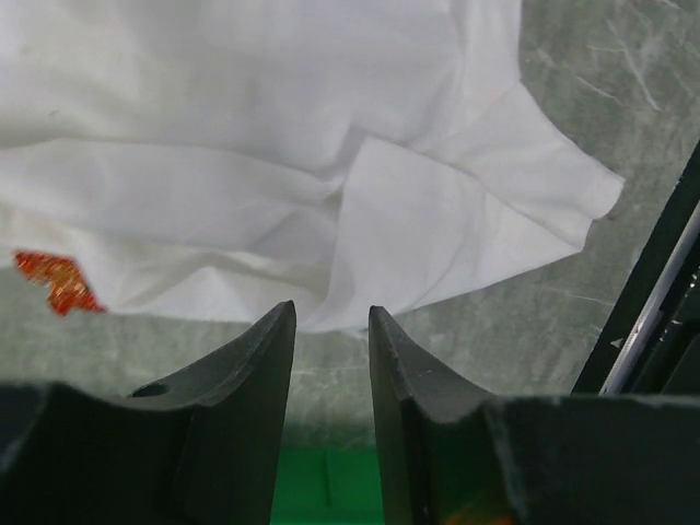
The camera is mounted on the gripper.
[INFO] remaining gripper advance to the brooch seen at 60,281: 3.1 cm
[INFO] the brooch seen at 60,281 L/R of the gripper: left
